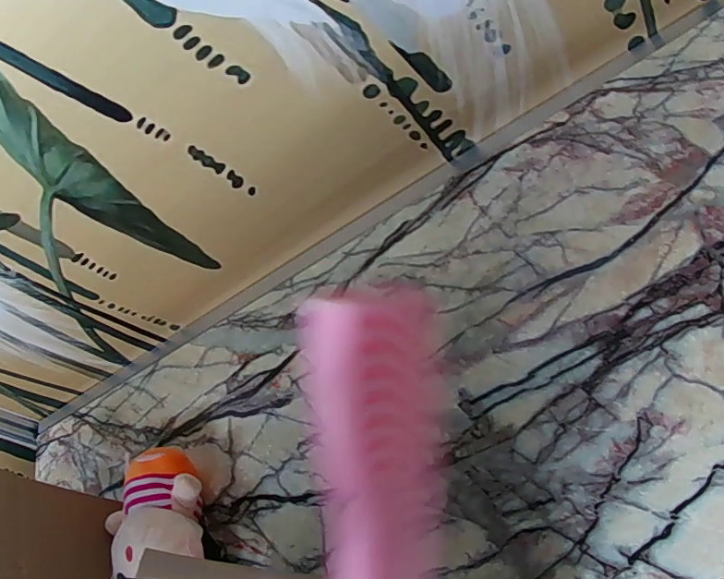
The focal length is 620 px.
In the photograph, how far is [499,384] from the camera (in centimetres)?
43.5

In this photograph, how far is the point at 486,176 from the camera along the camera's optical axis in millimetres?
512

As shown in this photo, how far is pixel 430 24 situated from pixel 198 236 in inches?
11.88

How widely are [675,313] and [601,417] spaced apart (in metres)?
0.084

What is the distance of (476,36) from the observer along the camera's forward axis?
0.454 metres

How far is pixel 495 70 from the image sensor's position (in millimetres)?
486

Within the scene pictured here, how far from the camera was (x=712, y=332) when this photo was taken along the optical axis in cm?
34.9

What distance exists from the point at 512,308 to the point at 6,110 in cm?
43.1

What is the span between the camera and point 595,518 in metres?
0.354

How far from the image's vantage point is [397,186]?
0.574 metres

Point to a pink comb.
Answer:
(375,440)

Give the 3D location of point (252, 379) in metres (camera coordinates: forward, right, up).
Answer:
(0.592, -0.105, -0.088)

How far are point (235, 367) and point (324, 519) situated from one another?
0.200 m

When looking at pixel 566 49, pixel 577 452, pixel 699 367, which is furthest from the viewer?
pixel 566 49

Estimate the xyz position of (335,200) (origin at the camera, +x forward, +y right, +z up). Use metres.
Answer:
(0.584, -0.025, 0.083)

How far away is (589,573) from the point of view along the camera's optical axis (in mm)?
340

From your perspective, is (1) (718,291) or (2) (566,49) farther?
(2) (566,49)

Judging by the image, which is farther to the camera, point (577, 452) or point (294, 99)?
point (294, 99)
